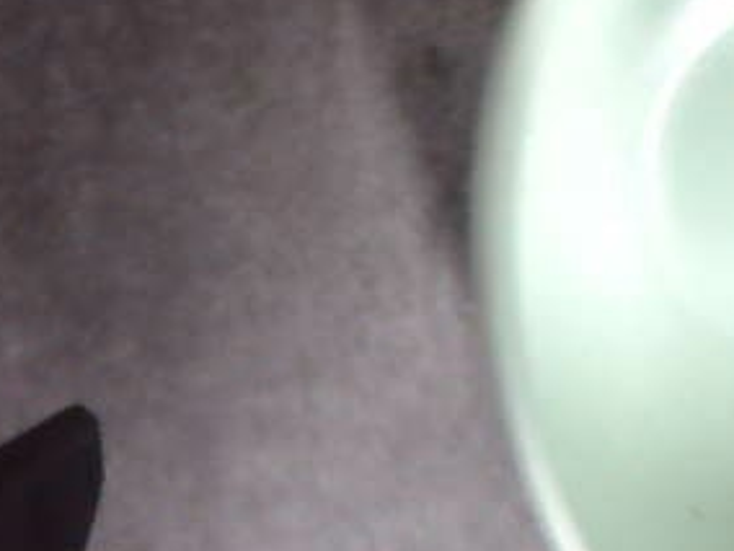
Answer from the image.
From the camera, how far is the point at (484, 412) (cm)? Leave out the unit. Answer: 17
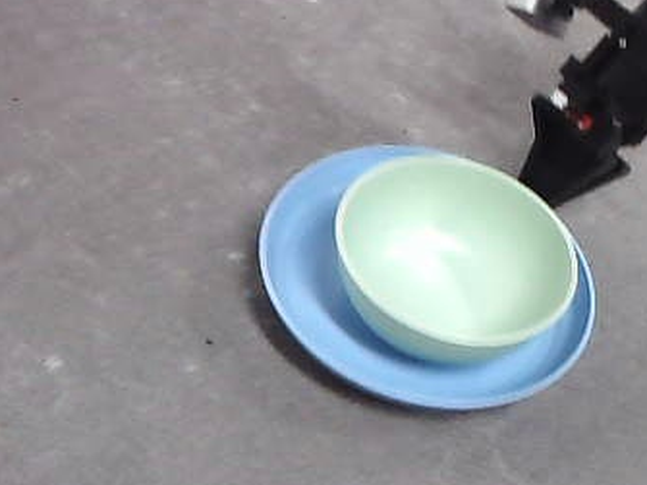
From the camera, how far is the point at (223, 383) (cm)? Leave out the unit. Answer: 47
